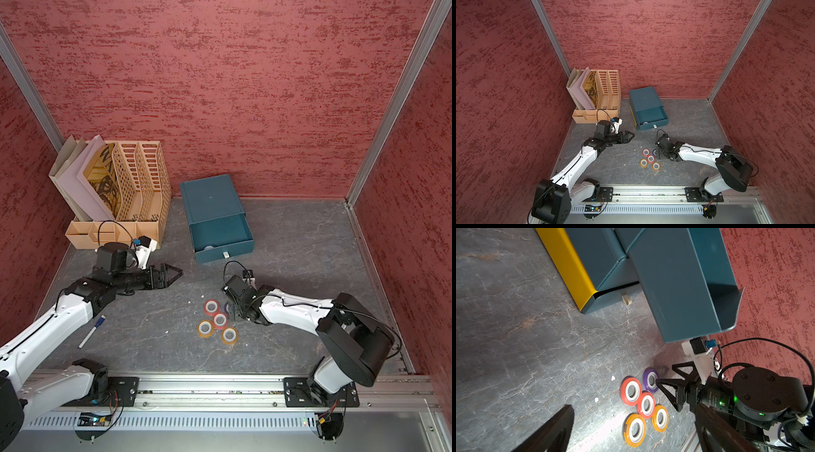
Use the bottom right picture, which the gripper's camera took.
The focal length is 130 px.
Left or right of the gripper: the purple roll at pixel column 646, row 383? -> Right.
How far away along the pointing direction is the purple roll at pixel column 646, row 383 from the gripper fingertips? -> Roughly 0.167 metres.
